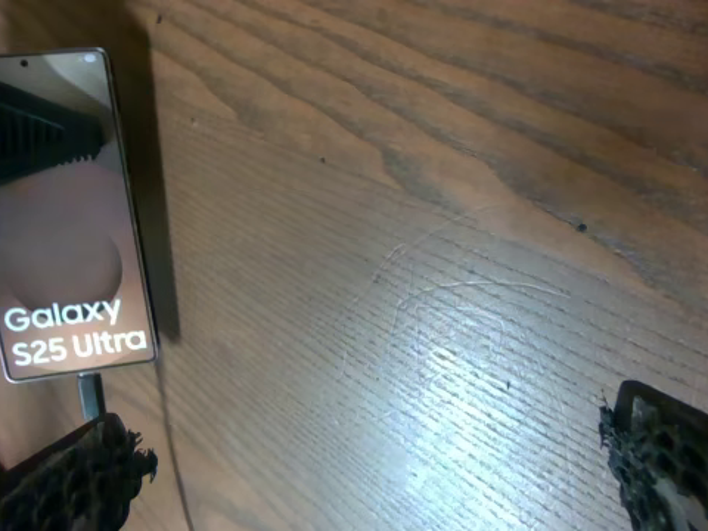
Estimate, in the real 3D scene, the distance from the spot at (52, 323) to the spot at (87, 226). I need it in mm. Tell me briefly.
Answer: Straight-line distance, the spot at (52, 323) to the spot at (87, 226): 55mm.
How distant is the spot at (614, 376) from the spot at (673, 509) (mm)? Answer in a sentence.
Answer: Taking depth into account, the spot at (673, 509) and the spot at (614, 376) are 91mm apart.
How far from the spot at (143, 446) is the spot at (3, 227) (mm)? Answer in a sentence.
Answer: The distance of the spot at (3, 227) from the spot at (143, 446) is about 154mm.
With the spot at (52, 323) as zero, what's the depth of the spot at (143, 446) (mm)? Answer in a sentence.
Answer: From the camera, the spot at (143, 446) is more distant than the spot at (52, 323) by 55mm.
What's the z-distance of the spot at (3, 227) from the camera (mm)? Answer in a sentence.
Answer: The z-distance from the camera to the spot at (3, 227) is 237mm.
